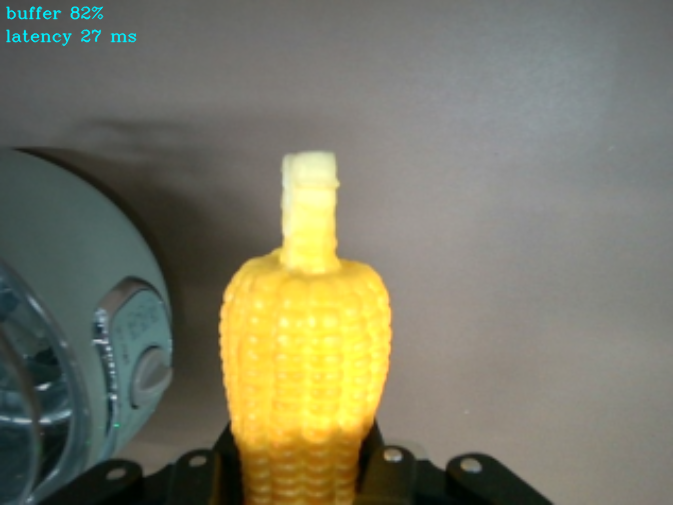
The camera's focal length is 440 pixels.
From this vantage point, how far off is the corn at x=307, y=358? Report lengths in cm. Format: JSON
{"result_cm": 10.9}
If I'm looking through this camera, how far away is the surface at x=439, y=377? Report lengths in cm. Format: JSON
{"result_cm": 37.1}
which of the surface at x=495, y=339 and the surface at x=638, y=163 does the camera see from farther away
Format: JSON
{"result": "surface at x=495, y=339"}
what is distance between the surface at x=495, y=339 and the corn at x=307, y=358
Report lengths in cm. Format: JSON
{"result_cm": 28.7}
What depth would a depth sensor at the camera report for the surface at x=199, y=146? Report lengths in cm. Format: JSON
{"result_cm": 32.2}
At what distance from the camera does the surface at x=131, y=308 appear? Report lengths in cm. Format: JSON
{"result_cm": 28.5}
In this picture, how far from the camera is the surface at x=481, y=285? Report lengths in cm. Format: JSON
{"result_cm": 34.4}
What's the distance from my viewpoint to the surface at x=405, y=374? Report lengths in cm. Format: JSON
{"result_cm": 37.2}
